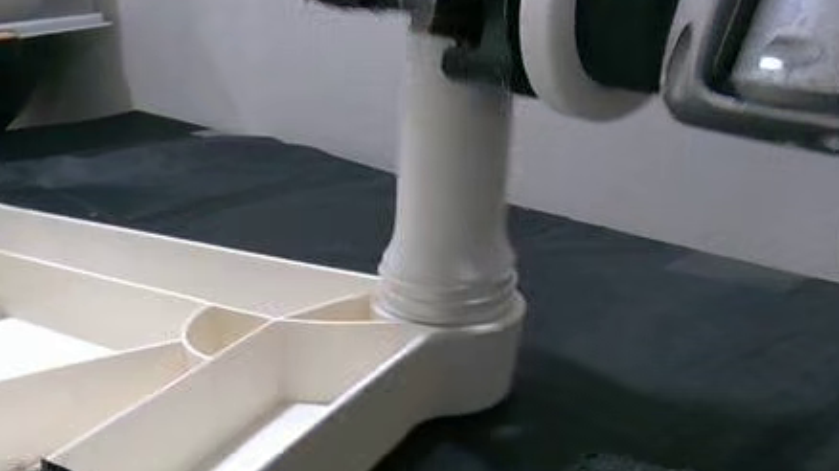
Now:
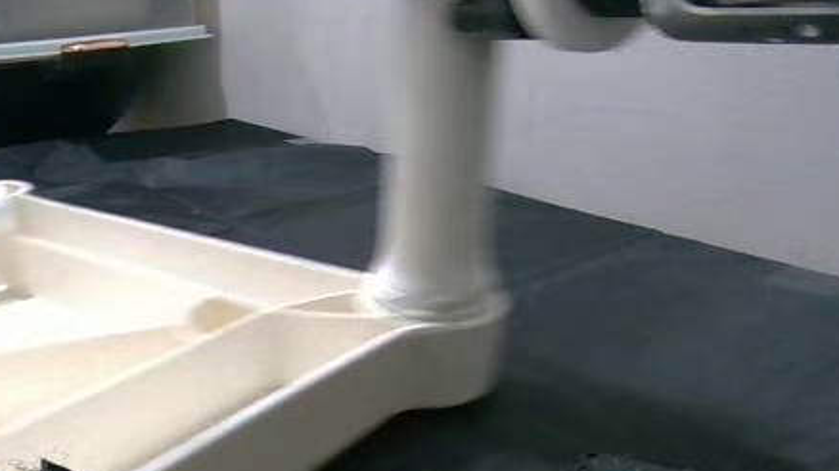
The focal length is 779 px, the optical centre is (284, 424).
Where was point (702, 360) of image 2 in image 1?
[611, 358]
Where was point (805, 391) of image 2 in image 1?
[713, 387]
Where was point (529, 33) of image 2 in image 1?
moved
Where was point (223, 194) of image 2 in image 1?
[124, 193]
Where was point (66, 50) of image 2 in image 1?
out of view
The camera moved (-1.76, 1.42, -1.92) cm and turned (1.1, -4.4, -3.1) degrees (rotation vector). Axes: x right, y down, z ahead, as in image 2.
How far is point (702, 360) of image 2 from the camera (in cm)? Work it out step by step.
Same point in image 1: (611, 358)
Lens distortion: small
Without the rotation = (611, 358) rotated by (-1.1, 4.4, 3.1) degrees = (686, 391)
Shift in y = 391 − 360 = 31 px
Pixels from centre = 391 − 424 = -33 px
Depth = (focal length × move down − pixels from centre × move ahead) / shift = (779 × 1.42 − (-33) × (-1.92)) / 31 = (1106.18 − 63.36) / 31 = 1042.82 / 31 = 33.6 cm
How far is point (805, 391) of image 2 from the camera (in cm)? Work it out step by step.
Same point in image 1: (713, 387)
Lens distortion: small
Without the rotation = (713, 387) rotated by (-1.1, 4.4, 3.1) degrees = (795, 427)
Shift in y = 427 − 391 = 36 px
Pixels from centre = 427 − 424 = 3 px
Depth = (focal length × move down − pixels from centre × move ahead) / shift = (779 × 1.42 − 3 × (-1.92)) / 36 = (1106.18 − (-5.76)) / 36 = 1111.94 / 36 = 30.9 cm
